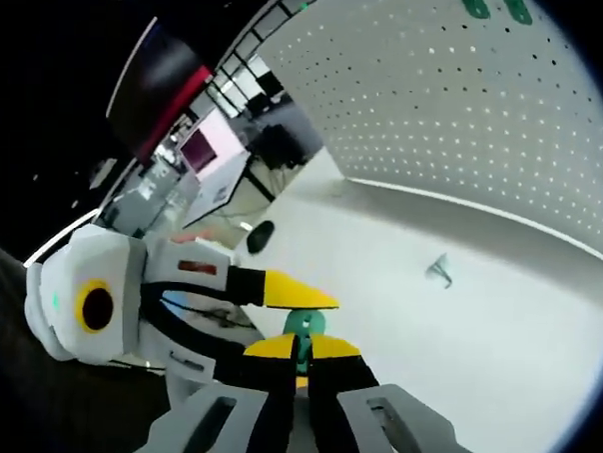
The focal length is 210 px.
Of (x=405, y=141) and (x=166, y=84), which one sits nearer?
(x=405, y=141)

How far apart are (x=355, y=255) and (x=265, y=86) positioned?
9.431ft

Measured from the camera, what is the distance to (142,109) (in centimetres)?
53.3

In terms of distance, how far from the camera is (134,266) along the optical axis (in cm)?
9.4

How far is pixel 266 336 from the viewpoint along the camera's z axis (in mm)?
354

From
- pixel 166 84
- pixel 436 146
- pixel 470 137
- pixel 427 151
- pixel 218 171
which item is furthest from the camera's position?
pixel 218 171

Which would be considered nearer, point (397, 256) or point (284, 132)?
point (397, 256)

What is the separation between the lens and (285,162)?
268.9 centimetres

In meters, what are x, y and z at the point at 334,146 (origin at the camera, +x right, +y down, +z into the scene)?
(0.072, -0.173, 0.433)

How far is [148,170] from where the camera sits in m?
4.371

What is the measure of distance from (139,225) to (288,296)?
576.0cm

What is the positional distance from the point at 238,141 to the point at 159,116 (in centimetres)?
33.5

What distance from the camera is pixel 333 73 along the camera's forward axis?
265mm

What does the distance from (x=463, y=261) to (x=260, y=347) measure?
0.984ft

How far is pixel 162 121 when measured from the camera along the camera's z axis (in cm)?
58.8

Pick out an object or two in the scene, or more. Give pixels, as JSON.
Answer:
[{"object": "white table", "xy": [497, 318]}]

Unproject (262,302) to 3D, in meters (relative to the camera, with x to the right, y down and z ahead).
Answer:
(-0.022, 0.043, 0.114)

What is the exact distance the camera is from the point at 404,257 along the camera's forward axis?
1.002 feet
